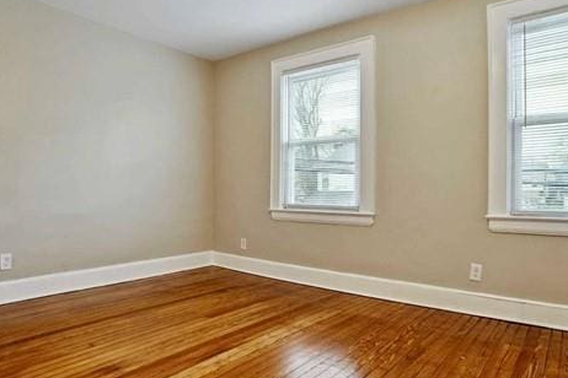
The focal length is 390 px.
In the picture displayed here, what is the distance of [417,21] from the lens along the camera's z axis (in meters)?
3.23

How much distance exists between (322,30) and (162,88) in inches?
72.9

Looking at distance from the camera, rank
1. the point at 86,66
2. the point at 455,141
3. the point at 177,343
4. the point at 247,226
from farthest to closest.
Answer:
the point at 247,226, the point at 86,66, the point at 455,141, the point at 177,343

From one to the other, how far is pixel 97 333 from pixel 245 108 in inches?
112

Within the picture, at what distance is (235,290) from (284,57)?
246 cm

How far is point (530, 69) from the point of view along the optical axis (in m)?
2.73

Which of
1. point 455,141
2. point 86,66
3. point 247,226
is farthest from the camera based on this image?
point 247,226

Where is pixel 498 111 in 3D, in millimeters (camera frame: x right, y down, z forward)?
(1577, -574, 2804)

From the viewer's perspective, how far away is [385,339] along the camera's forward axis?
2429 mm

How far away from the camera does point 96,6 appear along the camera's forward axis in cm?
339

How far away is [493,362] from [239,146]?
3352 mm

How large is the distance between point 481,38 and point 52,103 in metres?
3.59

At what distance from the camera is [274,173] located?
4235mm

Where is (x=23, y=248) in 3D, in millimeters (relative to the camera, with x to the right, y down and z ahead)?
(-2157, 494, 3243)

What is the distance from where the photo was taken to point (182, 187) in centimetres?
452

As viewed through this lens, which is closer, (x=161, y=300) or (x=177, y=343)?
(x=177, y=343)

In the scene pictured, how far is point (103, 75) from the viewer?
12.4ft

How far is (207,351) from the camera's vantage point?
2.23 metres

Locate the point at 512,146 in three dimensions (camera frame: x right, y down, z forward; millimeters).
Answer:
(1667, -311, 2789)

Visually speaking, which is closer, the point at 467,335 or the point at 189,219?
the point at 467,335

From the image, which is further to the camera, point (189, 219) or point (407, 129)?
point (189, 219)

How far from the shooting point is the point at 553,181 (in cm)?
265

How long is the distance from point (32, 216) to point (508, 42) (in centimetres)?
402
